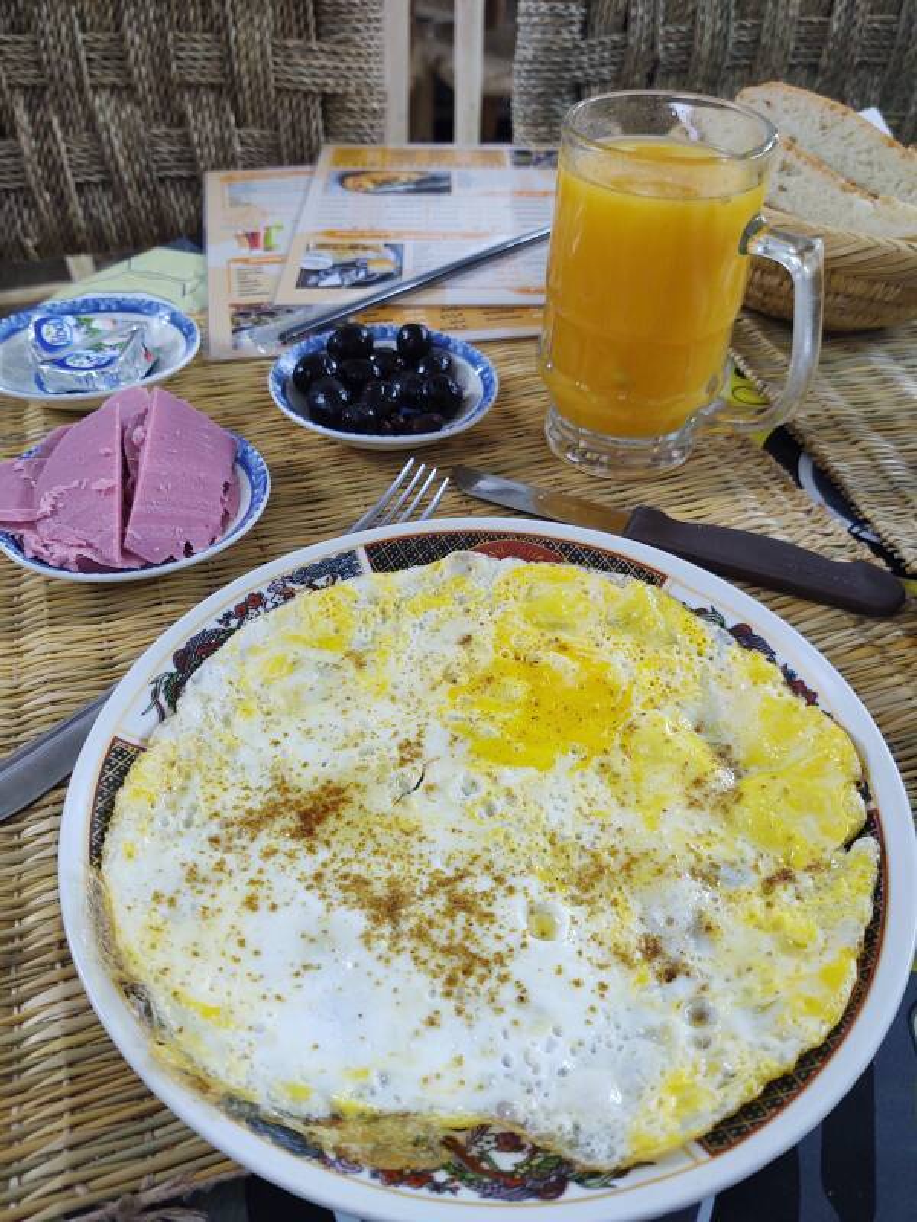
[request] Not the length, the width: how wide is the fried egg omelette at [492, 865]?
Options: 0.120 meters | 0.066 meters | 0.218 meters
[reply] 0.218 meters
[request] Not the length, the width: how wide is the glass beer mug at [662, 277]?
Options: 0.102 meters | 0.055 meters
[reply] 0.102 meters
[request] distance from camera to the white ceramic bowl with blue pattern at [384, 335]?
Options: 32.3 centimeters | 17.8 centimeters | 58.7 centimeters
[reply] 58.7 centimeters
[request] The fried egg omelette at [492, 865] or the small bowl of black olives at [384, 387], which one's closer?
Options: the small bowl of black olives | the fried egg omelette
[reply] the fried egg omelette
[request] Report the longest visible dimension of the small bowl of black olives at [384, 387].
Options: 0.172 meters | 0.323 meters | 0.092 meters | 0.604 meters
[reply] 0.092 meters
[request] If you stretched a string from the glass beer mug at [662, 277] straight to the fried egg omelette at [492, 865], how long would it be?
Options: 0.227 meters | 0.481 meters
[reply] 0.227 meters
